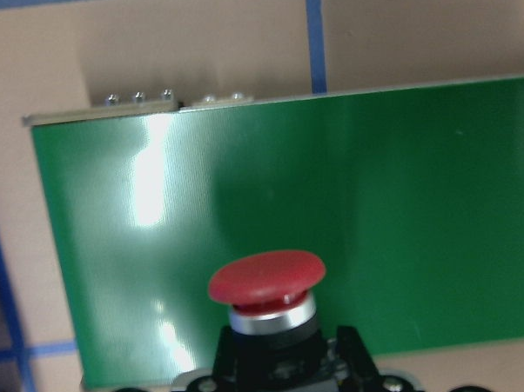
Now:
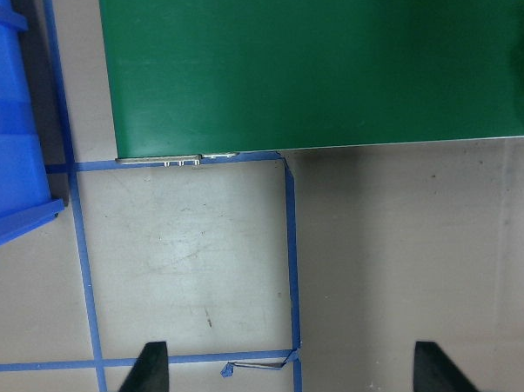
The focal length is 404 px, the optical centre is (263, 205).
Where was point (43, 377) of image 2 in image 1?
out of view
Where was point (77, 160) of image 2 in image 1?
[29, 343]
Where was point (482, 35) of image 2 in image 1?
out of view
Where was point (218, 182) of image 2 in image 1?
hidden
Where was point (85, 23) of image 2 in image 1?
[23, 154]
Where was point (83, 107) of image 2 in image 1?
[30, 272]
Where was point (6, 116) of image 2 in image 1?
out of view
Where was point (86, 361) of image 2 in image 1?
out of view
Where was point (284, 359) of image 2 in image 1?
out of view
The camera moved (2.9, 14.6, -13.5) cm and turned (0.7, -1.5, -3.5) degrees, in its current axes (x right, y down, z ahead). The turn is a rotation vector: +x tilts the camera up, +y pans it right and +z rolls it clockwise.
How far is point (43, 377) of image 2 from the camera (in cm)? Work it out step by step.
In image 1: out of view, so can't triangulate
Estimated depth ~ 48.8 cm
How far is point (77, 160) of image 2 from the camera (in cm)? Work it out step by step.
In image 1: (29, 343)
Lens distortion: small
Corrected for the turn = (29, 343) rotated by (-0.7, 1.5, 3.5) degrees = (34, 332)
Disparity in y = 332 - 160 = 172 px
Pixels from centre = 332 - 205 = 127 px
Depth = (focal length * move down - pixels from centre * move ahead) / disparity = (404 * 14.6 - 127 * (-13.5)) / 172 = (5898.4 - (-1714.5)) / 172 = 7612.9 / 172 = 44.3 cm
